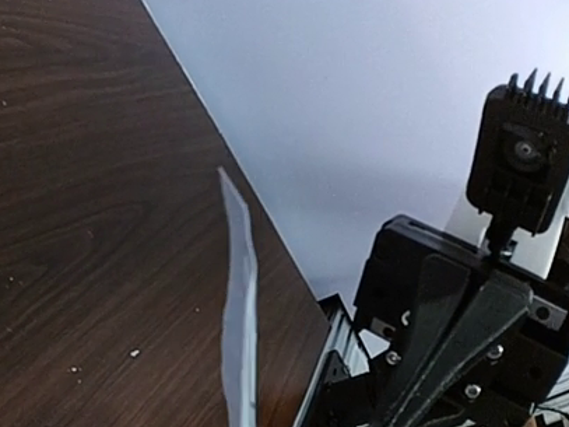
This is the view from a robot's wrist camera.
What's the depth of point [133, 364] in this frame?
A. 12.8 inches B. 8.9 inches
A.
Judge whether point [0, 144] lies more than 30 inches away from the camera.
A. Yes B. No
B.
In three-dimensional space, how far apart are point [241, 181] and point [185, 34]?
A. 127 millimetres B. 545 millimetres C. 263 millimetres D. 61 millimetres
C.
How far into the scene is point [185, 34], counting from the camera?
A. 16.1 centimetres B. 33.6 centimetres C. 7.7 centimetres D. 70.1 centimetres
D.
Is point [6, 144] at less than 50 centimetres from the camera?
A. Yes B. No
A.
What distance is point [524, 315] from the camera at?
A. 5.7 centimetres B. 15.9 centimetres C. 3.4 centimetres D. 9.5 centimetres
B.
